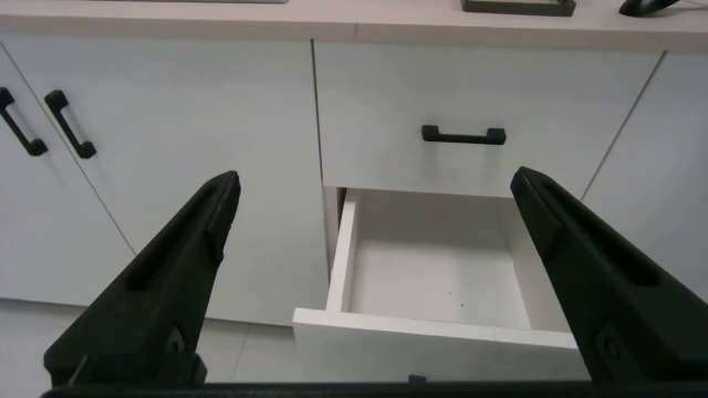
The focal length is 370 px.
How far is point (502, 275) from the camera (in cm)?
62.1
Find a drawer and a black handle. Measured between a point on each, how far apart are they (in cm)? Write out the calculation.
Drawer: pixel (554, 95), depth ≈ 41.6 cm
Black handle: pixel (58, 103), depth ≈ 47.5 cm
Difference across the image ≈ 61.8 cm
Depth difference = 47.5 - 41.6 = 5.9 cm
Total distance = √(difference across the image² + depth difference²) = √(61.8² + 5.9²) = 62.1 cm
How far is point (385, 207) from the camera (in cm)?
73.1
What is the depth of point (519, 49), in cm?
38.5
